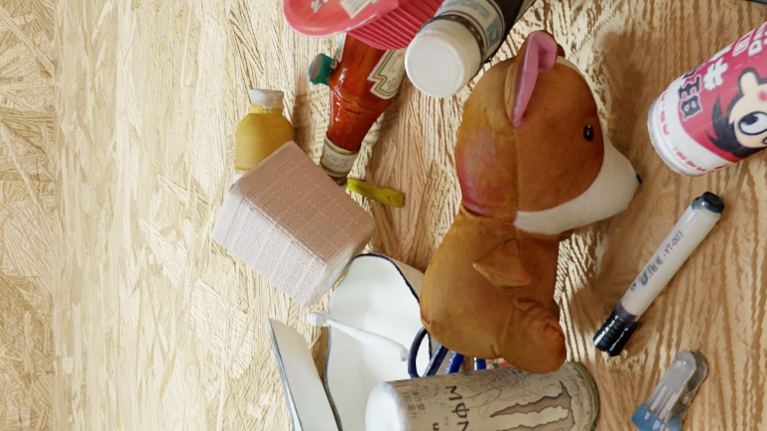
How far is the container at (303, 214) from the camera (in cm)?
82.0
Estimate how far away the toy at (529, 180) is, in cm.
55.2
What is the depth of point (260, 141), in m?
0.967
